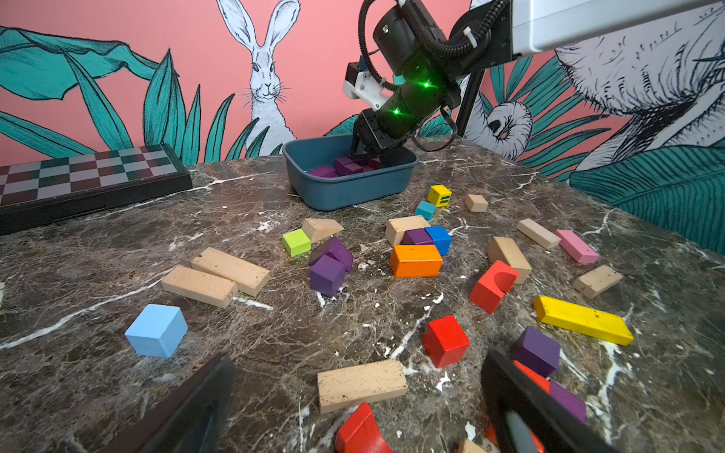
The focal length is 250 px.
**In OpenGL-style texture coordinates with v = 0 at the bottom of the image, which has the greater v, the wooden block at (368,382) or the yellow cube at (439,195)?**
the yellow cube

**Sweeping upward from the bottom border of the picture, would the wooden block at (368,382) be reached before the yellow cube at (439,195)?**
yes

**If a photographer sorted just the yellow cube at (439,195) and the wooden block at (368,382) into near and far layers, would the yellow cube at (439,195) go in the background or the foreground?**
the background

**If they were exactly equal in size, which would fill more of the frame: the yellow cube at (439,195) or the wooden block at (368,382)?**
the wooden block

